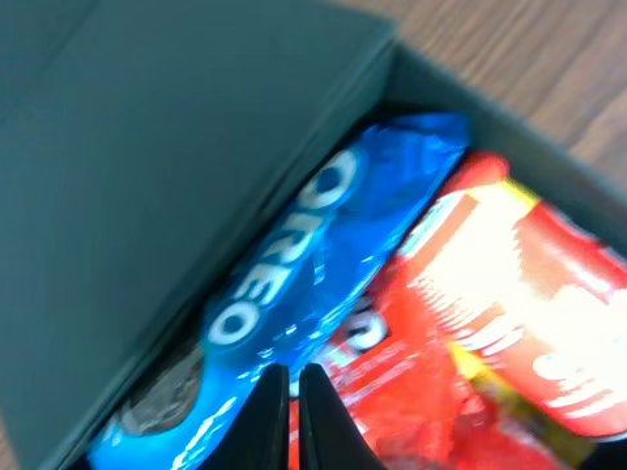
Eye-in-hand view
1. What's the front-to-back distance from point 409,197 to point 105,111, relative to the camera? [cm]
around 3.4 centimeters
2. Which is closer to the camera if you compare point 77,222 and point 359,281?
point 359,281
3. Which object, point 46,216 or point 511,210, has more distance to the camera?
point 46,216
4. How far is point 359,281 to point 221,210? [cm]
around 5.4 centimeters
